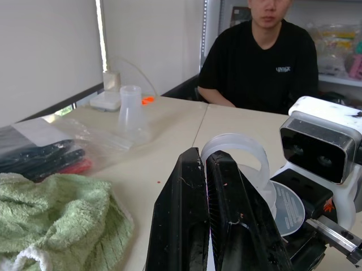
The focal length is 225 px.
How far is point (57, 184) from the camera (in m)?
0.331
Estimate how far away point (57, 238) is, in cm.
24.2
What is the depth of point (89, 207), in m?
0.288
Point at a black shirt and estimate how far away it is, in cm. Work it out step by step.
Location: (260, 56)
Endpoints: (207, 57), (317, 71)
Apparent size = √((317 − 207)² + (71 − 57)²) = 111 px
Real size ≈ 48.0 cm
Depth = focal length × real size ÷ apparent size = 225 × 48.0 ÷ 111 = 97.3 cm
